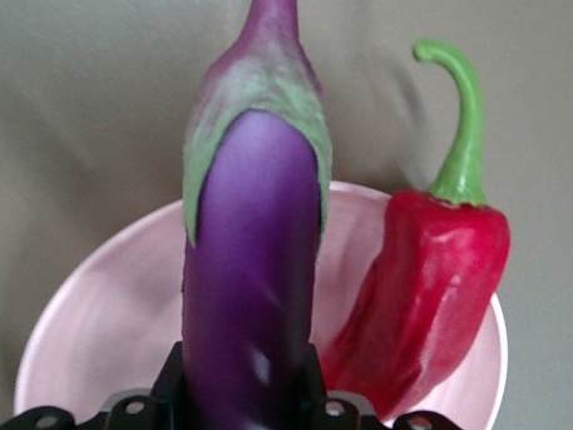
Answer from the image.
The surface at (30, 395) or the surface at (485, 138), which one's closer?
Answer: surface at (30, 395)
How much extra depth does the surface at (157, 298) have over the surface at (172, 365)? Use cm.
Answer: 5.2
Taking 47 cm as the threshold, is the surface at (0, 317) beyond it from the camera?
Answer: Nope.
Guess how far the surface at (162, 48) is from the lens. Use cm.
Answer: 16.8
distance camera the surface at (118, 201)
Use cm.
Answer: 18.3
how far the surface at (172, 365) from the surface at (162, 48)
Use cm.
Answer: 10.6
How far apart, point to point, are the surface at (118, 201) and the surface at (485, 138)? Use cm.
Answer: 15.2
